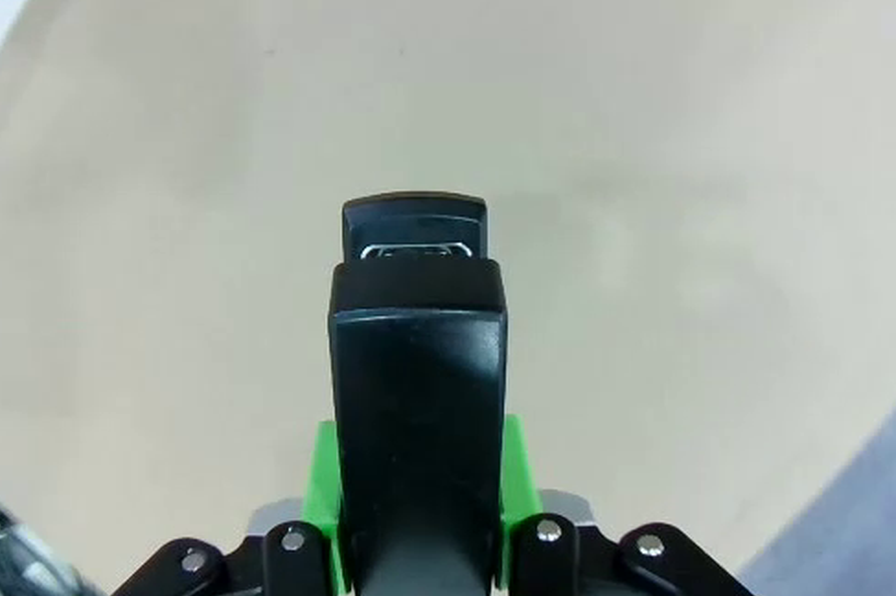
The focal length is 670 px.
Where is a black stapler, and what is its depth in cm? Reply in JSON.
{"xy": [416, 370], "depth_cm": 10.6}
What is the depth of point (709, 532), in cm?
33.1
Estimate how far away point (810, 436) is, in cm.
31.4
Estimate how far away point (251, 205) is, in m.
0.311
